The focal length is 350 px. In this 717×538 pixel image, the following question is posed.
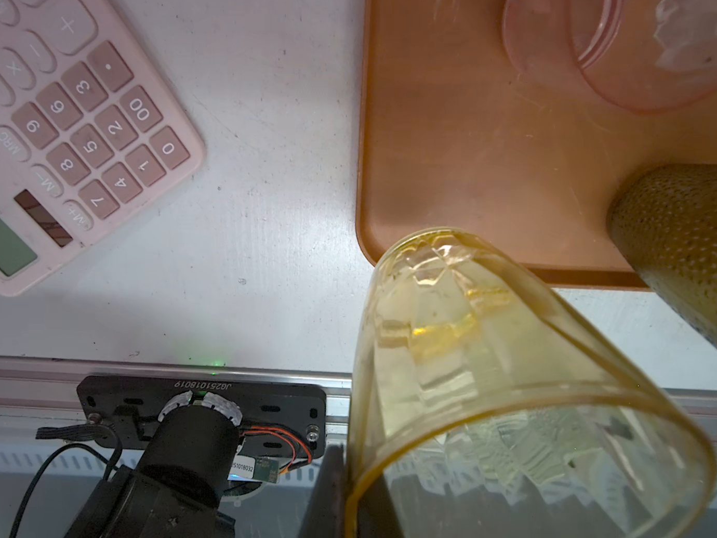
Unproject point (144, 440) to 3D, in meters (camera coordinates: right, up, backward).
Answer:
(-0.147, -0.110, -0.233)

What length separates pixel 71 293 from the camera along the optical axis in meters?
0.244

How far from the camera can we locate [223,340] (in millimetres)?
263

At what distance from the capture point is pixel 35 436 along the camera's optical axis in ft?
0.986

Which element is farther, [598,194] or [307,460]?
[307,460]

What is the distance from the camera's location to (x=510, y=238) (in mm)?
228

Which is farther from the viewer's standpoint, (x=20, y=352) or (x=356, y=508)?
(x=20, y=352)

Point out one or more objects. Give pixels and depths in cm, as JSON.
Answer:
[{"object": "orange tray", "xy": [440, 127], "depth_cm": 19.8}]

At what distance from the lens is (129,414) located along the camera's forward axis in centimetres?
26.6

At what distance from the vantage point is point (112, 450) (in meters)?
0.295

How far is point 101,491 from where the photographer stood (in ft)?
0.599

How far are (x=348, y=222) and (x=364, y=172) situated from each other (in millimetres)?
33

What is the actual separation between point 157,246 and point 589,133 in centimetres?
27.3

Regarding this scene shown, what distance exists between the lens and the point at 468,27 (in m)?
0.179

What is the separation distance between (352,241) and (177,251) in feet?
0.387

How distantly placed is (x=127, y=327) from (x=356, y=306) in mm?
174

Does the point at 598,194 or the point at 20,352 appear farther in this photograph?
the point at 20,352

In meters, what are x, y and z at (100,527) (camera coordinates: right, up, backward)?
(-0.126, -0.117, -0.164)
